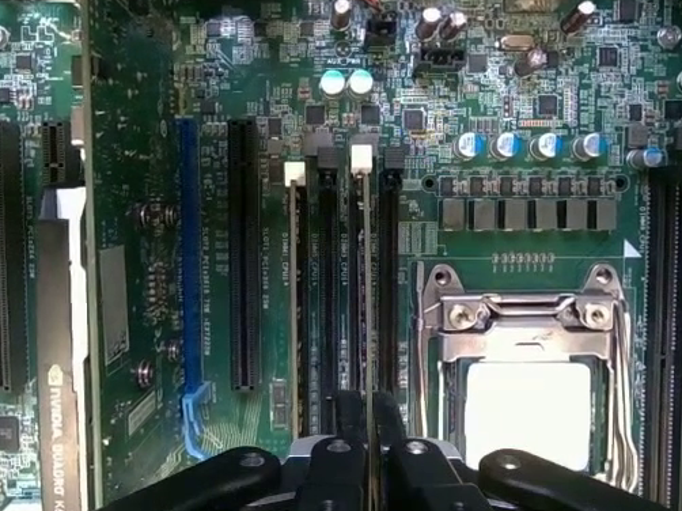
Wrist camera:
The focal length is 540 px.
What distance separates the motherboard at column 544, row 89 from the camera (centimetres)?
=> The motherboard at column 544, row 89 has a depth from the camera of 18.3 centimetres.
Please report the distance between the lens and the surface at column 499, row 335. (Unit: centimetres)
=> In camera coordinates, the surface at column 499, row 335 has a depth of 18.3 centimetres.
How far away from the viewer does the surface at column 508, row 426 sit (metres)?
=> In this image, the depth of the surface at column 508, row 426 is roughly 0.184 metres.
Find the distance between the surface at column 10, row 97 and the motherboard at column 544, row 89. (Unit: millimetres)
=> The surface at column 10, row 97 and the motherboard at column 544, row 89 sit about 182 millimetres from each other.
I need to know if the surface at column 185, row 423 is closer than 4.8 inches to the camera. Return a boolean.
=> False
